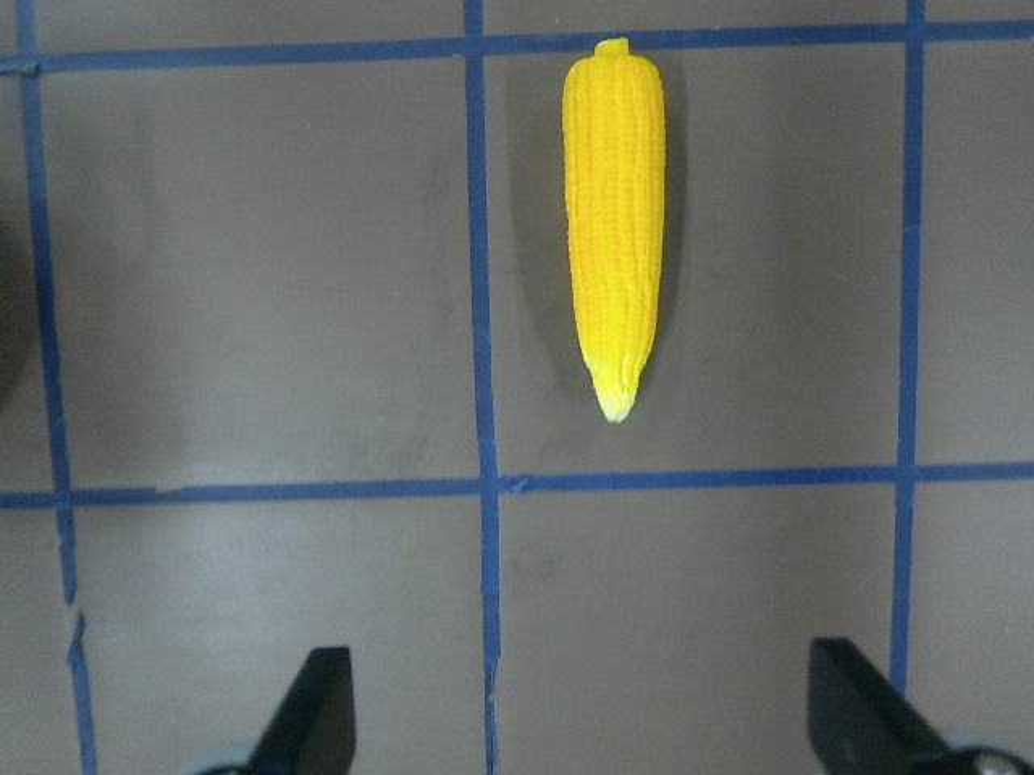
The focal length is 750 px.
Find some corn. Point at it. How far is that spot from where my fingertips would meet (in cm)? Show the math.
Where the fingertips would meet: pixel (576, 660), depth ≈ 16.0 cm
Corn: pixel (611, 87), depth ≈ 36.0 cm
Ahead = object depth - fingertip depth = 36.0 - 16.0 = 20.0 cm
Right of the fingertips ≈ 3.2 cm
Down from the fingertips ≈ -20.3 cm
Straight-line distance = √(ahead² + right² + down²) = √(20.0² + 3.2² + (-20.3)²) = 28.7 cm
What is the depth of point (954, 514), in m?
0.426
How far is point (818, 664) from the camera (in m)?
0.140
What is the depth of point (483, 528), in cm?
42.9
